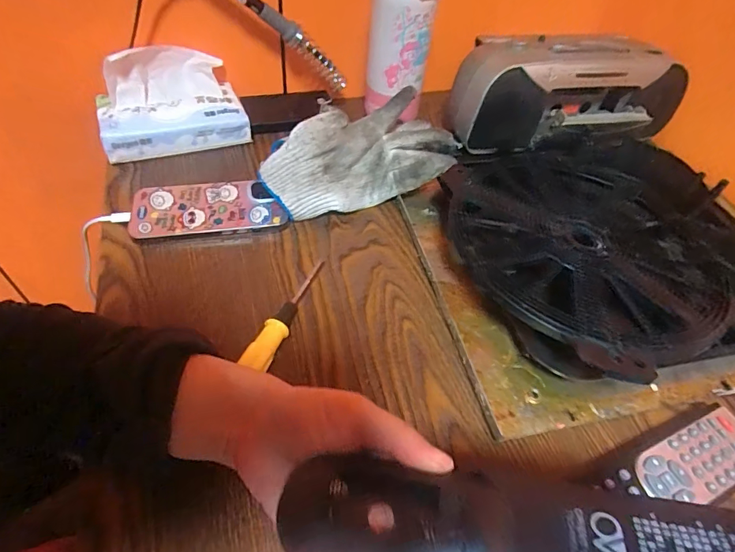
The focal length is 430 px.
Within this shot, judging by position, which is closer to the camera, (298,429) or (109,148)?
(298,429)

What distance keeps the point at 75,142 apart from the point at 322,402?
1.930ft

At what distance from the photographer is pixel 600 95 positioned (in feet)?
1.599

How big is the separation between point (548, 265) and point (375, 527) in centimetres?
24.3

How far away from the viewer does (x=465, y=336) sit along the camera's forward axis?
1.155 ft

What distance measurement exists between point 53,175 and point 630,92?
2.511ft

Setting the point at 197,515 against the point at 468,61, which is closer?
the point at 197,515

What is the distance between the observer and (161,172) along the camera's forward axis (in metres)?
0.491

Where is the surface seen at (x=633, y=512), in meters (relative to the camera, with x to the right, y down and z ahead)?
(0.098, 0.087, 0.157)

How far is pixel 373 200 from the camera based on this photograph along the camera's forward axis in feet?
1.457

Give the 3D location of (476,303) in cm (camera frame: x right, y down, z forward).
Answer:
(9.5, 2.4, 37.3)

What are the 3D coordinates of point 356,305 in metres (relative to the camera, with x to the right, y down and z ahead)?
(-0.009, 0.025, 0.369)

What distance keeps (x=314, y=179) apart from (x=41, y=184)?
477 millimetres

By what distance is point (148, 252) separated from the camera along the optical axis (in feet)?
1.306

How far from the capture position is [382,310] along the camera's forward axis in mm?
367

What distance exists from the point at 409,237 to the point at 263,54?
0.368 m

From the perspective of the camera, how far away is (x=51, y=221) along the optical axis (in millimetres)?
662

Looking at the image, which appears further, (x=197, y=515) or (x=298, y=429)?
(x=197, y=515)

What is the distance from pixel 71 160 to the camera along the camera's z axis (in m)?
0.603

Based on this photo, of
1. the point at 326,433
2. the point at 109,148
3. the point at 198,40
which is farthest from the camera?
the point at 198,40

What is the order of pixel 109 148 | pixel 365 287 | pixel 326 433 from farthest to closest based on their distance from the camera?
pixel 109 148, pixel 365 287, pixel 326 433

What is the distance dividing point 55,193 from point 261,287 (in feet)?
1.543

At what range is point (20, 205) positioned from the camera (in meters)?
0.642
